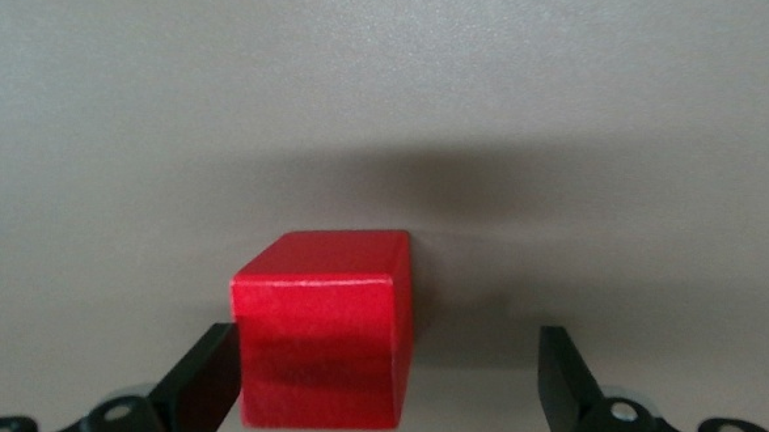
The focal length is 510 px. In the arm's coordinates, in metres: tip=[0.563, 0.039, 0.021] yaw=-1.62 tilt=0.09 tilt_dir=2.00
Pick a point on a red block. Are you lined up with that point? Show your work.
Red block: pixel (326, 331)
Spot straight below the gripper: (391, 337)
Gap right in the image ≈ -0.016 m
Gap up in the image ≈ 0.012 m
Image right, in the arm's axes = (cos(yaw), sin(yaw)) = (cos(-1.62), sin(-1.62)) = (-0.049, -0.999)
Image up, in the arm's axes = (-sin(yaw), cos(yaw)) = (0.999, -0.049)
Move = gap right × image right + gap up × image up = -0.016 × (-0.049, -0.999) + 0.012 × (0.999, -0.049) = (0.013, 0.015) m
Target = tip + move = (0.563, 0.039) + (0.013, 0.015) = (0.576, 0.054) m
Length of the move = √(0.013² + 0.015²) = 0.01985 m
Lined up (within 0.02 m)? 0.01985 < 0.02, so yes
